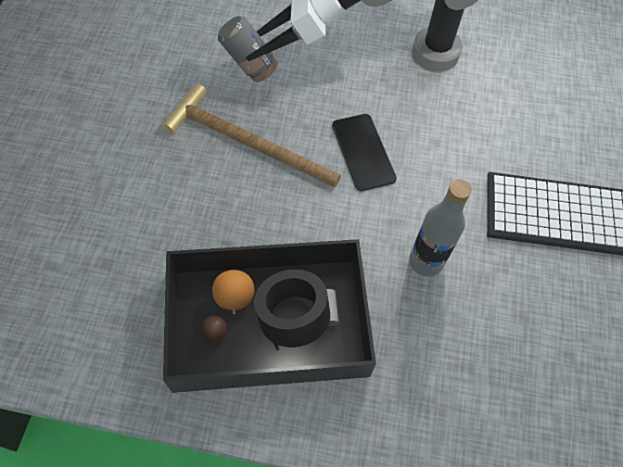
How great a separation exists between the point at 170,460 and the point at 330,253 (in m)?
1.05

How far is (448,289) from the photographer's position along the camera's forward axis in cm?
100.6

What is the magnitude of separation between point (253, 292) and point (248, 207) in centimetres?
18.1

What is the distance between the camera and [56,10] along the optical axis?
49.96 inches

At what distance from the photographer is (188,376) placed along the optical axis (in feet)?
2.79

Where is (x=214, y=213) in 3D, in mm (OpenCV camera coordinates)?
(-168, -35, 1059)

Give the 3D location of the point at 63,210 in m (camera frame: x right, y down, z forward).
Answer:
(-0.427, -0.039, 1.052)

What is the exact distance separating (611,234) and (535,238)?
133mm

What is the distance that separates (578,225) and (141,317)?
0.75m

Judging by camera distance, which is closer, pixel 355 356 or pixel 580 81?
pixel 355 356

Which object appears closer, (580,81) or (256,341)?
(256,341)

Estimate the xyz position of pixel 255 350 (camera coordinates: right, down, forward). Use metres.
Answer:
(-0.087, 0.182, 0.945)

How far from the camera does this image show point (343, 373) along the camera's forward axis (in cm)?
90.3

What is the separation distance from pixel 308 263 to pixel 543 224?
0.41 meters

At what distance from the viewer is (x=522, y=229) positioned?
1.04 m

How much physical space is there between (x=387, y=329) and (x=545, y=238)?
0.32 meters

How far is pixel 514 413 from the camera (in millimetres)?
916

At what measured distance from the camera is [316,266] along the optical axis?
3.330 ft

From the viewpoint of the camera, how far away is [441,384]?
36.73 inches

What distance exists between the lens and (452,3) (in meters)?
1.07
